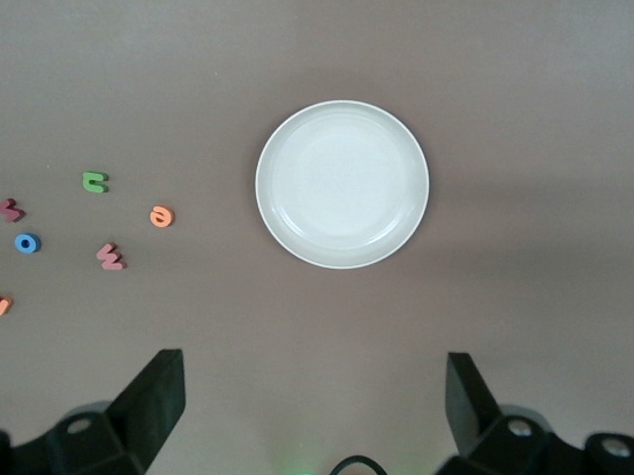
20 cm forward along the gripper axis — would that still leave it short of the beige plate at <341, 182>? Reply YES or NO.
YES
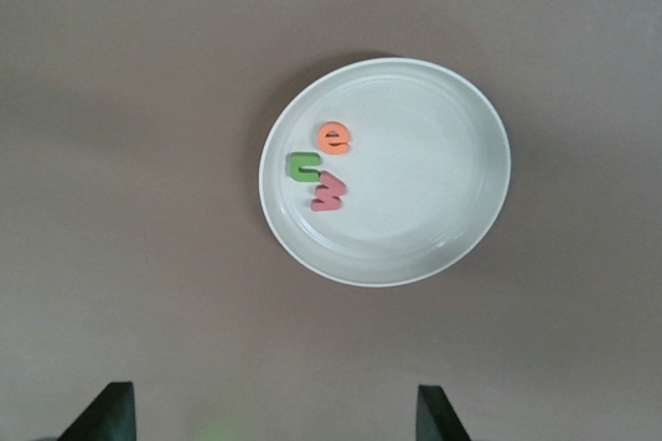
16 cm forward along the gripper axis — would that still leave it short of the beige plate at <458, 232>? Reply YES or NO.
YES
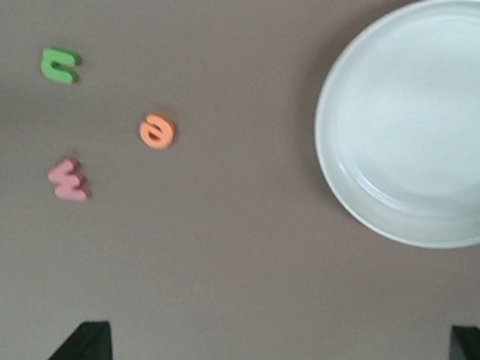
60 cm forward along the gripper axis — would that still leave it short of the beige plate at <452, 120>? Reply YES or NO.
NO
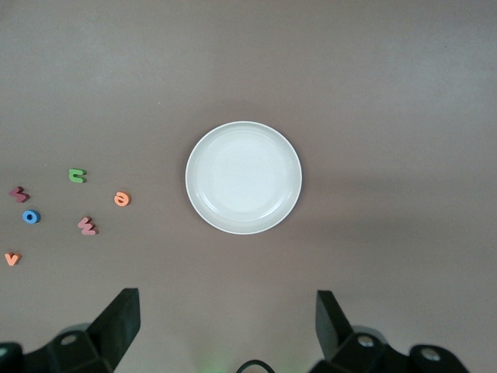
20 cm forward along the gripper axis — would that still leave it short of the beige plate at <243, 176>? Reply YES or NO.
YES
